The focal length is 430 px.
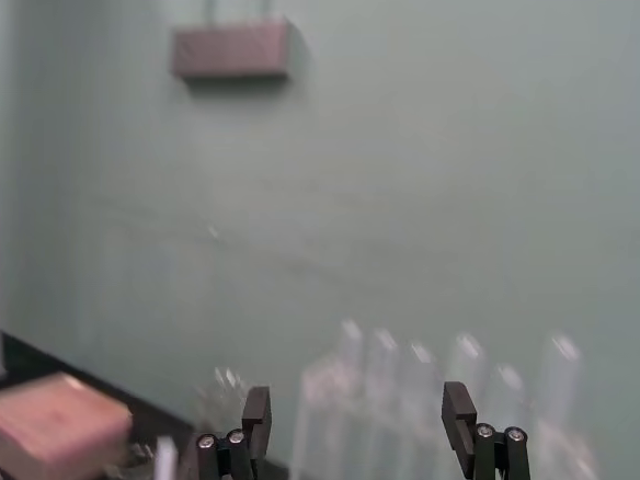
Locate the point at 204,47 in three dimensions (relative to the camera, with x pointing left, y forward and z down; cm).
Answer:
(21.8, 82.3, -36.4)

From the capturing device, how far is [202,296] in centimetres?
87.5

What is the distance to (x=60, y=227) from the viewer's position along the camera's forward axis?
1112 mm

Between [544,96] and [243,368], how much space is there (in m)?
0.677

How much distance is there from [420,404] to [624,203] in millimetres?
448

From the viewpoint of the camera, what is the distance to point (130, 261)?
3.219ft

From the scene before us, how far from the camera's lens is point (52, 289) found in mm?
1140

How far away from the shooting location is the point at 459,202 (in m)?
0.621

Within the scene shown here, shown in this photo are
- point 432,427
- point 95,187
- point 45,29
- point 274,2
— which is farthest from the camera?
point 45,29

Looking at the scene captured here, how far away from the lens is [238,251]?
82.7 centimetres

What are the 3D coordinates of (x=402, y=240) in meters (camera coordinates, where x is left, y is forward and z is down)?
(-0.128, 0.664, 0.001)

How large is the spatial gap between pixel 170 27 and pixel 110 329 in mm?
687

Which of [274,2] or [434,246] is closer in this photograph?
[434,246]

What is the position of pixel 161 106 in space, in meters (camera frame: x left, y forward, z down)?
(0.333, 0.919, -0.281)

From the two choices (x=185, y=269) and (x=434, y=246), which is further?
(x=185, y=269)

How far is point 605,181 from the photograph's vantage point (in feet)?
1.743

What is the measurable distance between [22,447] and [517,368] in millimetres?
576

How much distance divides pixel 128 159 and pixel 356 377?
2.884ft

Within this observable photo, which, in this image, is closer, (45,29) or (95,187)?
(95,187)

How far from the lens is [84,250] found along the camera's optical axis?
106.3 cm

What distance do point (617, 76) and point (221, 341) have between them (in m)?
0.767

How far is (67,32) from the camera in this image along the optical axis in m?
1.073

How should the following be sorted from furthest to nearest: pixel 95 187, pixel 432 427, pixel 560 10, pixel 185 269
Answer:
pixel 95 187 → pixel 185 269 → pixel 560 10 → pixel 432 427
